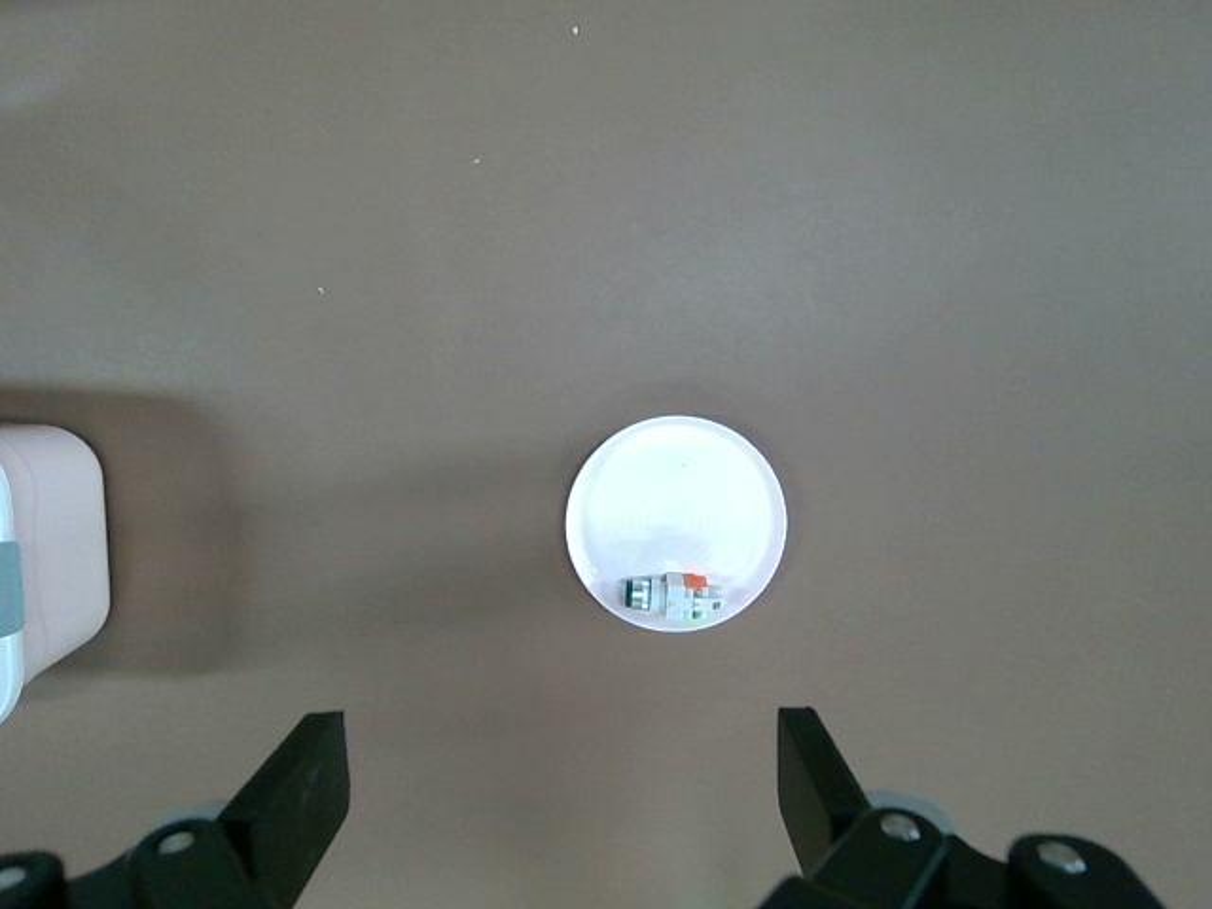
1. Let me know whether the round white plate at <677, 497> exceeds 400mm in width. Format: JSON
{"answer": false}
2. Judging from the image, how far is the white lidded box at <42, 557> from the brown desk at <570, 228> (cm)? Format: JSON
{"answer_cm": 47.5}
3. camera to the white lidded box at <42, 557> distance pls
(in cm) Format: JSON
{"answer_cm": 54.0}
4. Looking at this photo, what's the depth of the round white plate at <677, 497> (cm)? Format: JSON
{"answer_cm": 62.4}
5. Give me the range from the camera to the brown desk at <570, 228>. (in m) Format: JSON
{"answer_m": 0.603}
